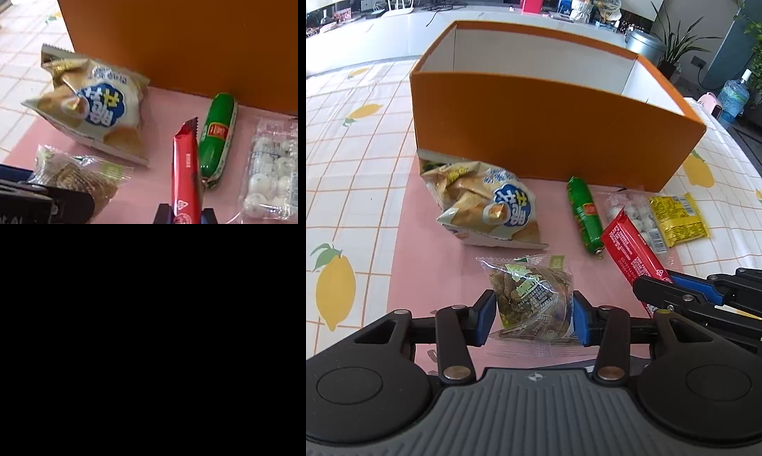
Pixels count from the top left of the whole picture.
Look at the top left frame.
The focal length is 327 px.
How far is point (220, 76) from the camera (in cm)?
26.6
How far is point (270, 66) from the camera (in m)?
0.24
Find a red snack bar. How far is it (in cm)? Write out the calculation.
Position in the image: (186, 193)
Edges: (173, 207), (202, 207)
Apparent size = 202 − 173 = 29 px
True size ≈ 1.2 cm
Distance from the camera = focal length × true size ÷ apparent size = 327 × 1.2 ÷ 29 = 13.5 cm
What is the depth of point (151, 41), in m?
0.27
